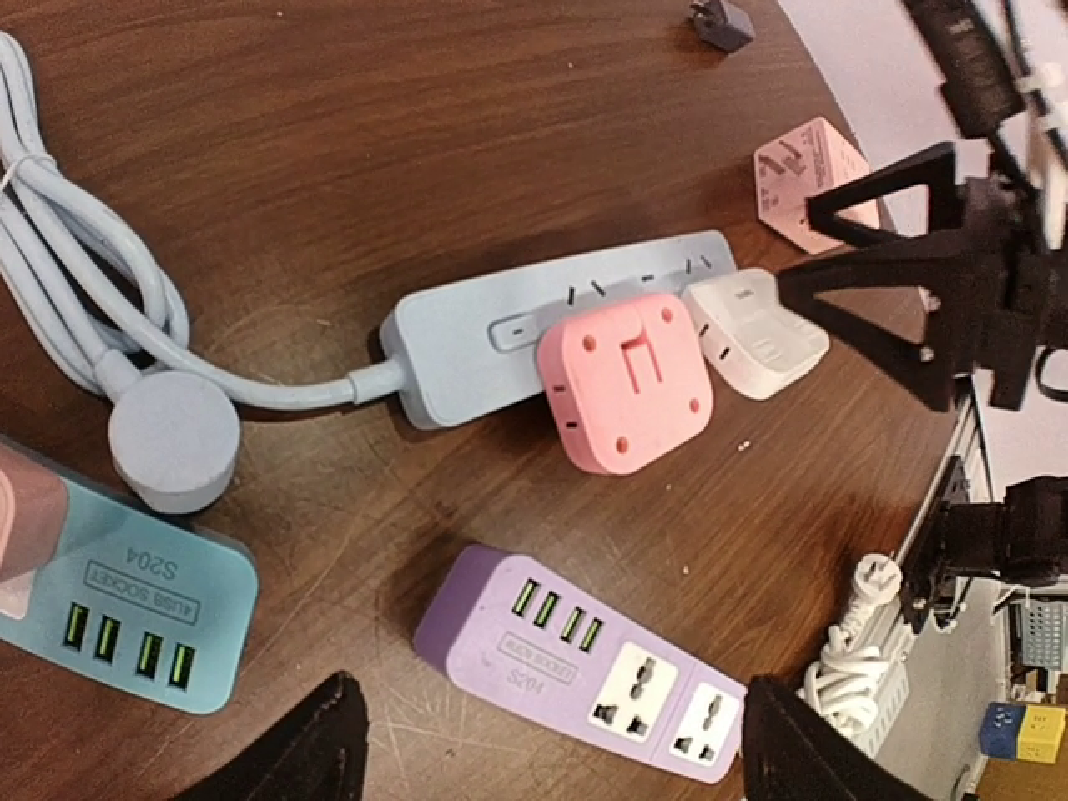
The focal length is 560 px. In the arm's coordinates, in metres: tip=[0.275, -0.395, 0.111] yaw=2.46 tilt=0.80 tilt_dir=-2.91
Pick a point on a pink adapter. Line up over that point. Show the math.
Pink adapter: pixel (624, 376)
Spot straight below the gripper: (391, 617)
Gap right in the image ~ 0.065 m
Gap up in the image ~ 0.084 m
Image right, in the arm's axes = (cos(yaw), sin(yaw)) = (cos(2.46), sin(2.46)) = (-0.777, 0.630)
Image up, in the arm's axes = (-sin(yaw), cos(yaw)) = (-0.630, -0.777)
Move = gap right * image right + gap up * image up = 0.065 * (-0.777, 0.630) + 0.084 * (-0.630, -0.777) = (-0.103, -0.024) m
Target = tip + move = (0.275, -0.395) + (-0.103, -0.024) = (0.172, -0.419) m
Distance to move = sqrt((-0.103)**2 + (-0.024)**2) = 0.106 m
Lined up before moving (within 0.02 m)? 0.106 >= 0.02, so no
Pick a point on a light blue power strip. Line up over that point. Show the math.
Light blue power strip: pixel (142, 601)
Spot straight below the gripper: (391, 617)
Gap right in the image ~ -0.080 m
Gap up in the image ~ 0.008 m
Image right, in the arm's axes = (cos(yaw), sin(yaw)) = (cos(2.46), sin(2.46)) = (-0.777, 0.630)
Image up, in the arm's axes = (-sin(yaw), cos(yaw)) = (-0.630, -0.777)
Move = gap right * image right + gap up * image up = -0.080 * (-0.777, 0.630) + 0.008 * (-0.630, -0.777) = (0.057, -0.057) m
Target = tip + move = (0.275, -0.395) + (0.057, -0.057) = (0.332, -0.452) m
Distance to move = sqrt(0.057**2 + (-0.057)**2) = 0.081 m
Lined up before moving (within 0.02 m)? 0.081 >= 0.02, so no
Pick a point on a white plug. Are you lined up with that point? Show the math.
White plug: pixel (761, 346)
Spot straight below the gripper: (391, 617)
Gap right in the image ~ 0.121 m
Gap up in the image ~ 0.101 m
Image right, in the arm's axes = (cos(yaw), sin(yaw)) = (cos(2.46), sin(2.46)) = (-0.777, 0.630)
Image up, in the arm's axes = (-sin(yaw), cos(yaw)) = (-0.630, -0.777)
Move = gap right * image right + gap up * image up = 0.121 * (-0.777, 0.630) + 0.101 * (-0.630, -0.777) = (-0.158, -0.002) m
Target = tip + move = (0.275, -0.395) + (-0.158, -0.002) = (0.117, -0.397) m
Distance to move = sqrt((-0.158)**2 + (-0.002)**2) = 0.158 m
Lined up (within 0.02 m)? 0.158 >= 0.02, so no
